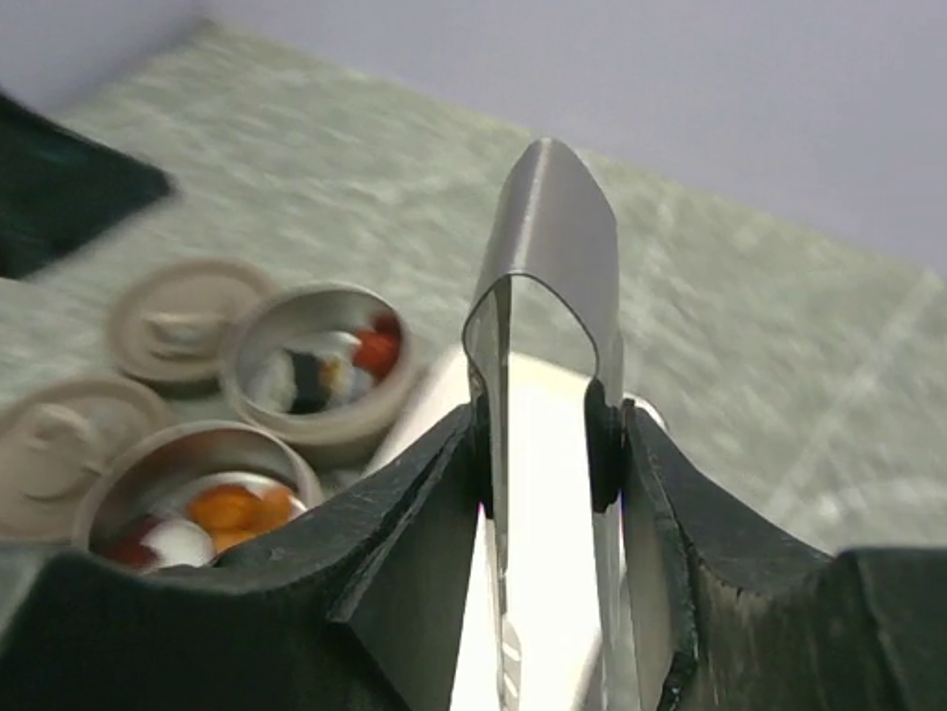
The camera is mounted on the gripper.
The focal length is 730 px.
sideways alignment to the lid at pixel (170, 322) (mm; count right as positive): -261
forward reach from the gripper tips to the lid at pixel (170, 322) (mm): 227
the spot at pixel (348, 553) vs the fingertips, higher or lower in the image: lower
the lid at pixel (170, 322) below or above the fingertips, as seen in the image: above
